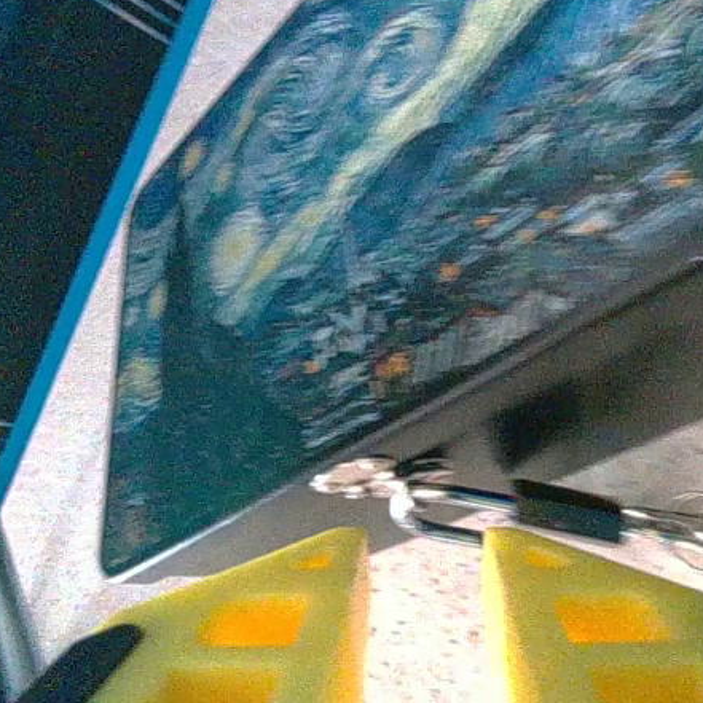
Query: Which direction must the padlock at <550, 507> be moved, horizontally, to be centred in the photograph?
Result: left
Query: With the padlock at <550, 507> as the fixed target, is the tin at <510, 176> moved down or up in the image?
Result: down
Query: Move the tin at <510, 176>, not the camera: which way, horizontally, gets it centred in the image?
Result: left
